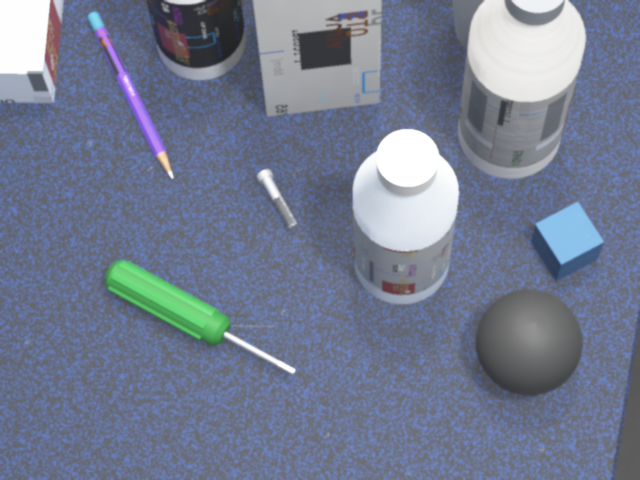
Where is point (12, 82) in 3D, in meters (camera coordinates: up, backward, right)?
(0.090, -0.956, -0.176)

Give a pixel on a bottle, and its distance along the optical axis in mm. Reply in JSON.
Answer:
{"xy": [404, 218], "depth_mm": 830}

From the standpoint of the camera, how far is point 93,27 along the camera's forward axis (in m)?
0.992

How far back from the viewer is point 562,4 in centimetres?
81.2

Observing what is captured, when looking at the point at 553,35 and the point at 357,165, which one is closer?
the point at 553,35

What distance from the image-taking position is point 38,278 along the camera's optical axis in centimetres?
94.0

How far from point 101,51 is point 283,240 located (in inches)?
6.44

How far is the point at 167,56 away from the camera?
0.970 metres

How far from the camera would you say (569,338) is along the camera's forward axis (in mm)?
868

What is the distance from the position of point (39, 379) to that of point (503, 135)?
28.7cm

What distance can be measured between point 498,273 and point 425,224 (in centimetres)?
11.3

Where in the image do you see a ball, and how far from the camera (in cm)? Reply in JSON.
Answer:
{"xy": [529, 342], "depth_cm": 86.1}

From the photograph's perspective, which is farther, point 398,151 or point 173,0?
point 173,0

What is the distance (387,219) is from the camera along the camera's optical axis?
32.81 inches

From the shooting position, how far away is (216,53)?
37.73 inches

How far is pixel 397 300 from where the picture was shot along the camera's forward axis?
3.030ft

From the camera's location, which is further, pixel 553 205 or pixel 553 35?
pixel 553 205

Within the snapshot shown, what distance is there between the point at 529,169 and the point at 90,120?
256 mm

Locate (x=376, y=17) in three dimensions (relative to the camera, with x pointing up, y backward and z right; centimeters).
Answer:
(11.7, -87.9, 3.0)
